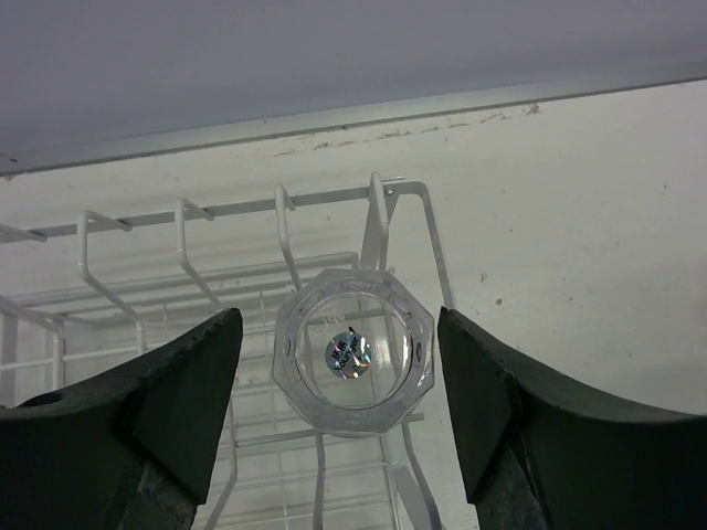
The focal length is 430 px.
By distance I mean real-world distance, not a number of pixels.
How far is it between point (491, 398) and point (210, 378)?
73 millimetres

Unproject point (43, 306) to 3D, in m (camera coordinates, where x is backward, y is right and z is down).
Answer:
(-0.417, -0.310, 0.037)

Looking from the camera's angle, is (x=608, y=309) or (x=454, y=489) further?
(x=608, y=309)

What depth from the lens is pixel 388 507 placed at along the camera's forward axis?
0.380m

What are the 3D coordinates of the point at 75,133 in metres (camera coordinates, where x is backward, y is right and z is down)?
(-0.454, -0.304, -0.145)

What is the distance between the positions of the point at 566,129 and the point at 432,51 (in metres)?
0.170

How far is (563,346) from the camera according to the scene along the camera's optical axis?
16.21 inches

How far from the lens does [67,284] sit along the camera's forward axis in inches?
16.68

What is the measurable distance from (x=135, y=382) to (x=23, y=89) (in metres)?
0.448

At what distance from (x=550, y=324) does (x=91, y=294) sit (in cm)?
45.0

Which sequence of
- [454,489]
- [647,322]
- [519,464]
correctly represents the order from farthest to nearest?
1. [647,322]
2. [454,489]
3. [519,464]

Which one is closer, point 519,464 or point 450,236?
point 519,464

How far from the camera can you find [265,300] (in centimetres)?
41.9

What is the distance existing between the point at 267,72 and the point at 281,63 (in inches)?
0.67

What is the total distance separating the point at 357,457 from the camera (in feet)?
1.275

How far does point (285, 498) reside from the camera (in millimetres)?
380

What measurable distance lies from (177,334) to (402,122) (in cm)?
31.9

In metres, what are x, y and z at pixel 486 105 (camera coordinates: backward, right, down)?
(-0.472, 0.139, -0.180)

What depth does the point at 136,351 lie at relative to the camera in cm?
40.6

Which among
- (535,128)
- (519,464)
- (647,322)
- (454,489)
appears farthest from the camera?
(535,128)

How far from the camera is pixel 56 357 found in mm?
406

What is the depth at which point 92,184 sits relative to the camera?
450 mm

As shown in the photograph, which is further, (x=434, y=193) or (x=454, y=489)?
(x=434, y=193)
